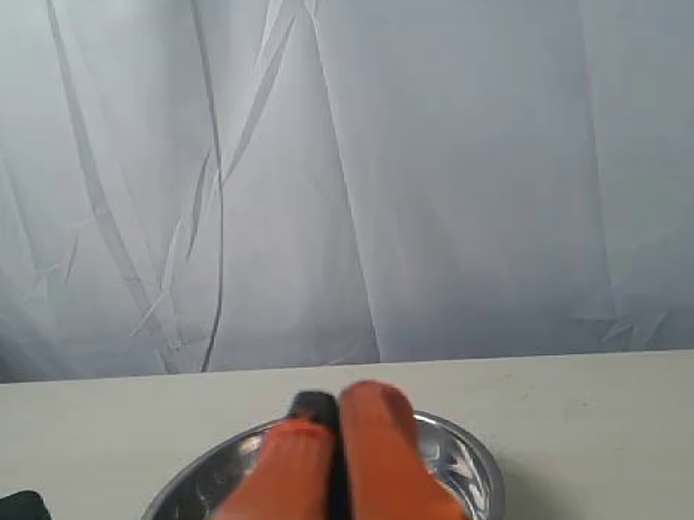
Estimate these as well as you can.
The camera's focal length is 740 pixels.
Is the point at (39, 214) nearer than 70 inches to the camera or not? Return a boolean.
True
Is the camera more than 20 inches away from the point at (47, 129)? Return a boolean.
True
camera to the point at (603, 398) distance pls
23.4 inches.
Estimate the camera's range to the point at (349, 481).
3.6 inches.
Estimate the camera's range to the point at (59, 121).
32.1 inches.
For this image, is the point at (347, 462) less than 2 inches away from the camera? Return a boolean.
False
